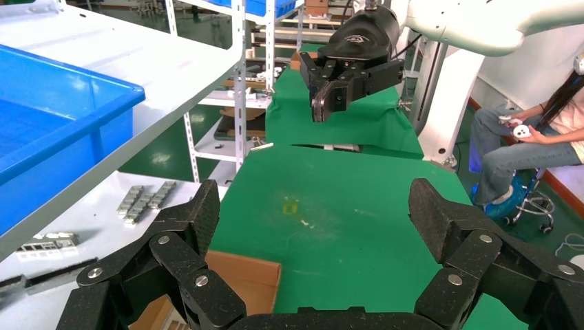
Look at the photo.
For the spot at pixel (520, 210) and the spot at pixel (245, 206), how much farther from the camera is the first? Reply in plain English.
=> Close to 4.6 feet.
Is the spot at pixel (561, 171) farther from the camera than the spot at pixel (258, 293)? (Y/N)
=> Y
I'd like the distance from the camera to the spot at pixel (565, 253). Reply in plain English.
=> It's 6.3 feet away.
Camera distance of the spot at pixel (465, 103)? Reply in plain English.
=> The depth is 5.9 feet.
